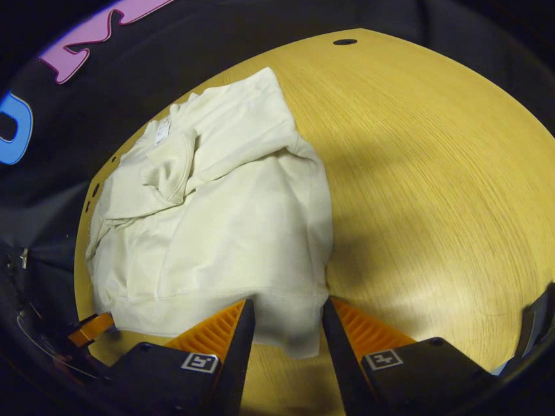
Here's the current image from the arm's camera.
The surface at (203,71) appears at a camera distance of 42 cm.
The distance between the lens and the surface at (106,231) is 32 cm.
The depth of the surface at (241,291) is 15 cm.
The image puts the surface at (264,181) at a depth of 19 cm.
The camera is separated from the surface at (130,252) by 25 cm.
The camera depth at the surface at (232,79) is 39 cm.
